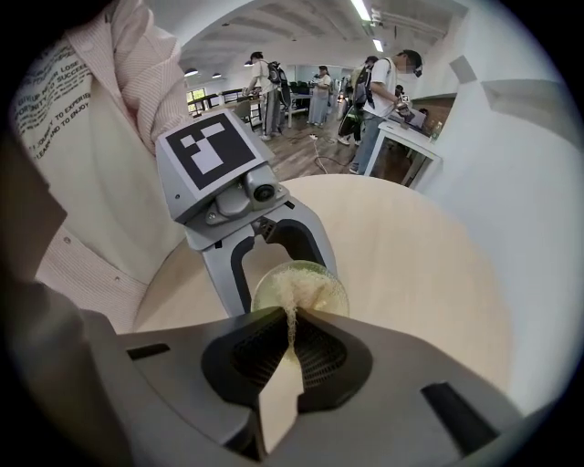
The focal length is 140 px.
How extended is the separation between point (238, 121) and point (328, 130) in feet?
10.825

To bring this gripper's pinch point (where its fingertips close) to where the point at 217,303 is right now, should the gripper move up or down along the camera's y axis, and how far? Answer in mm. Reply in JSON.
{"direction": "down", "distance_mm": 48}

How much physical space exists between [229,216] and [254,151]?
0.053 meters

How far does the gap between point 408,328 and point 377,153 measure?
49.70 inches

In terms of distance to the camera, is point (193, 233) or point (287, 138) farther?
point (287, 138)

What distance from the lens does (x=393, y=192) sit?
0.330 m

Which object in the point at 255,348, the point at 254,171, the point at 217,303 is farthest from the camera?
the point at 217,303

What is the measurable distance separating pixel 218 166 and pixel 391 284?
10.90 inches

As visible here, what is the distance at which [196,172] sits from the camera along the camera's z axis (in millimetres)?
72

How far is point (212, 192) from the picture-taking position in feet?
0.262

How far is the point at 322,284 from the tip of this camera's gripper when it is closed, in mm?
36

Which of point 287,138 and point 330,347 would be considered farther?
point 287,138

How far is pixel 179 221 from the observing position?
0.078 m

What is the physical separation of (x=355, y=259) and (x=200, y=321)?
265mm

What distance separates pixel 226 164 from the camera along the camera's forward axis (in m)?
0.082

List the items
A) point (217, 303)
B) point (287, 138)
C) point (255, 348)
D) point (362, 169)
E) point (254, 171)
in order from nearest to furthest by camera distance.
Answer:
point (255, 348) → point (254, 171) → point (217, 303) → point (362, 169) → point (287, 138)

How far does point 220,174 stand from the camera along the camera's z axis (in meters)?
0.080

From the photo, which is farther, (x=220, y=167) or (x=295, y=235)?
(x=295, y=235)

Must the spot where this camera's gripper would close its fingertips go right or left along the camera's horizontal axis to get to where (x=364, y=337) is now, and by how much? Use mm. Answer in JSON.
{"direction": "right", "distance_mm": 46}

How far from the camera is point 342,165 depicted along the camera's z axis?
171.0 cm

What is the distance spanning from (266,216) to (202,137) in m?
0.082

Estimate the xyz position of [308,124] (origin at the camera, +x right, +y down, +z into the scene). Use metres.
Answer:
(0.348, -2.568, 2.668)

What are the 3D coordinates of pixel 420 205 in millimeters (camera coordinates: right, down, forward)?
(362, -87, 310)

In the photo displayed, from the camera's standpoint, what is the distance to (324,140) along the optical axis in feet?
7.055

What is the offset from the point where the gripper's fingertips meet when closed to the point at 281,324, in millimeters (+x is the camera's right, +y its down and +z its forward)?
(-2, 14, -12)

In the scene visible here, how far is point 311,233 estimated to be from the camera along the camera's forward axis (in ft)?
0.459

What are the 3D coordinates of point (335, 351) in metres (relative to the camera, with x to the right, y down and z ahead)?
(0.023, 0.064, 0.062)
